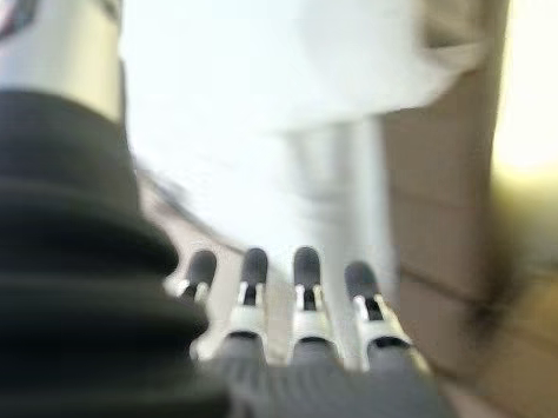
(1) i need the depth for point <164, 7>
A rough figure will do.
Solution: 53cm
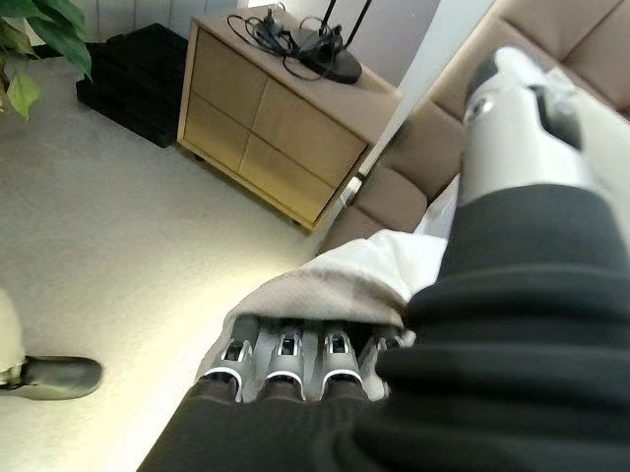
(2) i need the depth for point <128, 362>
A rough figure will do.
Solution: 50cm
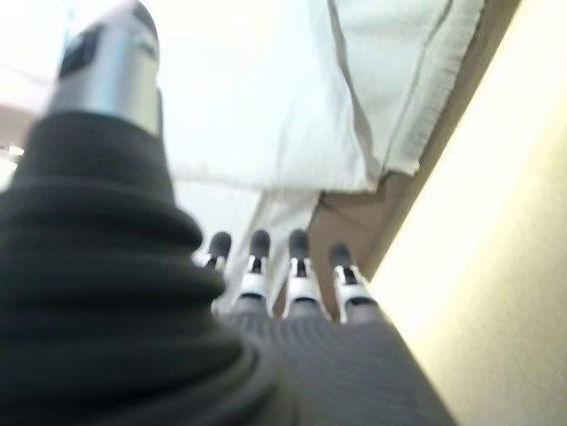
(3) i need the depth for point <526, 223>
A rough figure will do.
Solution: 53cm
